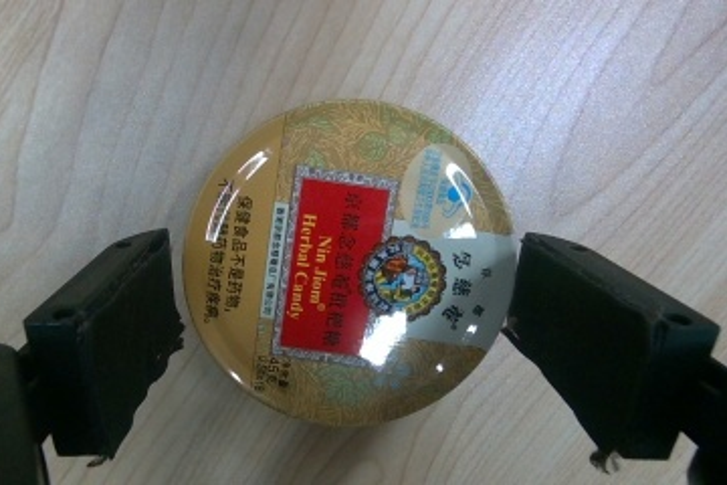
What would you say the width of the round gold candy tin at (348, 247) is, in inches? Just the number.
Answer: 2.6
